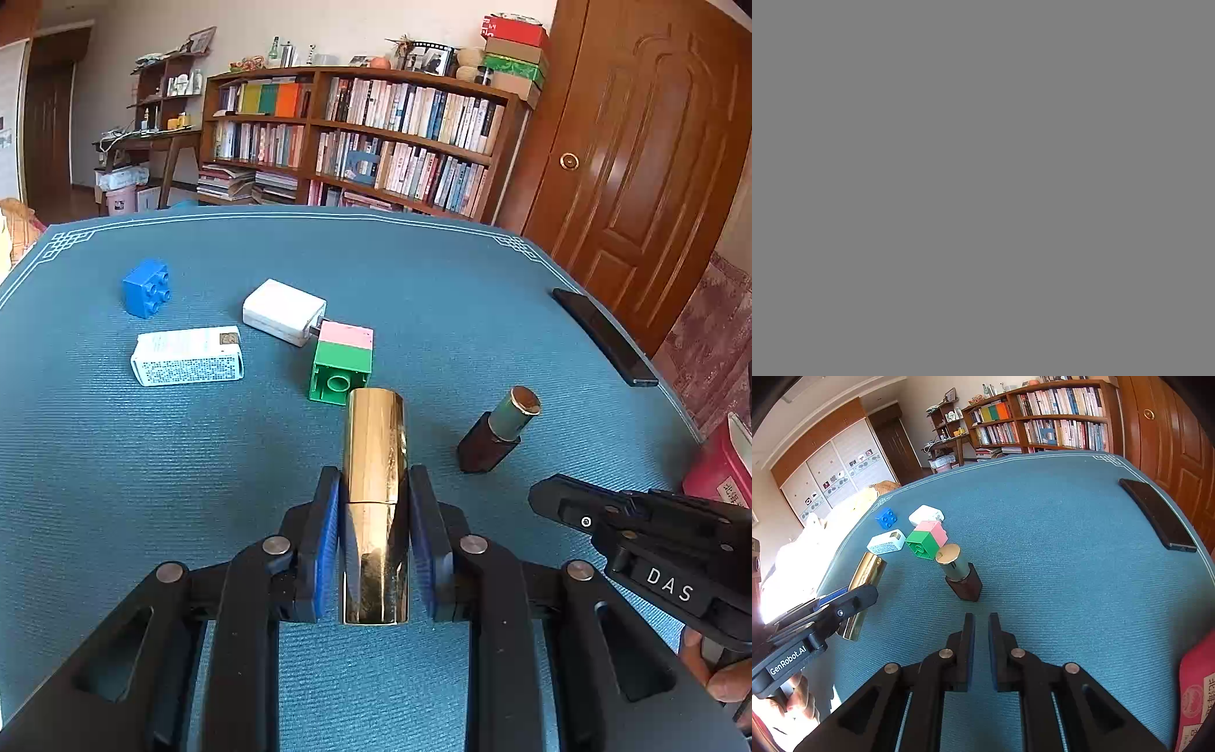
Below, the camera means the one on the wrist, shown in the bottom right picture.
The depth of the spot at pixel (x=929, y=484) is 409 mm.
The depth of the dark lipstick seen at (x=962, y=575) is 131 mm.
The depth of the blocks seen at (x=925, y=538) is 195 mm.
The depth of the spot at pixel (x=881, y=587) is 212 mm.
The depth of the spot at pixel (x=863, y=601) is 121 mm.
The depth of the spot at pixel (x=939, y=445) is 1824 mm.
